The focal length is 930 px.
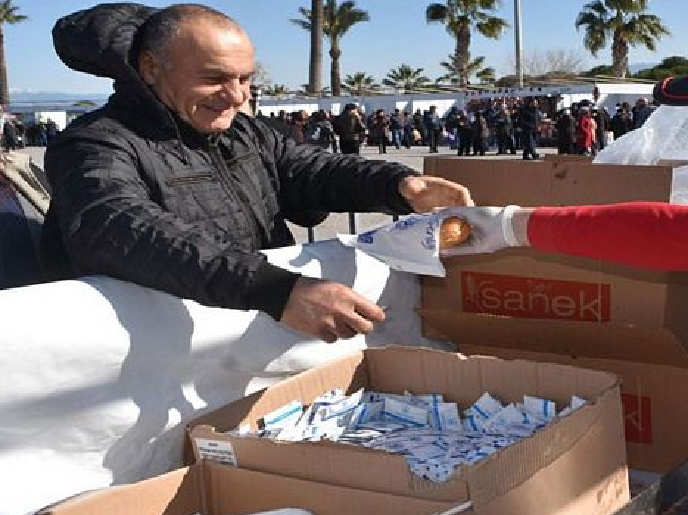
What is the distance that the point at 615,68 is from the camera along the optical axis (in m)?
43.4

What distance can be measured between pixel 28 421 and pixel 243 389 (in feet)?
1.96

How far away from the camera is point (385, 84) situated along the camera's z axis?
55945 millimetres

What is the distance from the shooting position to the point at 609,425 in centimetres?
202

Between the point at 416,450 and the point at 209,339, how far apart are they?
0.54 metres

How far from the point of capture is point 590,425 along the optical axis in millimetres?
1952

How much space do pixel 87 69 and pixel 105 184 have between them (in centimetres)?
59

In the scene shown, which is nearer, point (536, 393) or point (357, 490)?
point (357, 490)

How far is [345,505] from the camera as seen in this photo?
175 centimetres

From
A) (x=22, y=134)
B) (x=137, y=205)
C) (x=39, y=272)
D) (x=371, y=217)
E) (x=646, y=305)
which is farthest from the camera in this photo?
(x=22, y=134)

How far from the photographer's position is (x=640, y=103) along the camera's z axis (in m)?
22.1

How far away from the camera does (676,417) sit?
2456mm

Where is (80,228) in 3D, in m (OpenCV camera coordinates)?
(-0.58, -0.06, 2.07)

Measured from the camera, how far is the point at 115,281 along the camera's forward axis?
2.02m

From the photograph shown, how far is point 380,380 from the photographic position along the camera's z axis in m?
2.52

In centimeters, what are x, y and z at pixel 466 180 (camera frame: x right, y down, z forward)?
(36, -23, 273)

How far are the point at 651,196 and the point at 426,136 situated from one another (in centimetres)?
2710

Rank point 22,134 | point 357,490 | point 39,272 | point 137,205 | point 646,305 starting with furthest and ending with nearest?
1. point 22,134
2. point 39,272
3. point 646,305
4. point 137,205
5. point 357,490

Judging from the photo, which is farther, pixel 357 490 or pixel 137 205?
pixel 137 205

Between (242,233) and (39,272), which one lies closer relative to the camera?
(242,233)

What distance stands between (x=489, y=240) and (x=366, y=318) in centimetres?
61

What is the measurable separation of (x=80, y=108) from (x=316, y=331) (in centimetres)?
3940

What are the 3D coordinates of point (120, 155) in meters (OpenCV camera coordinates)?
(-0.52, -0.24, 2.20)
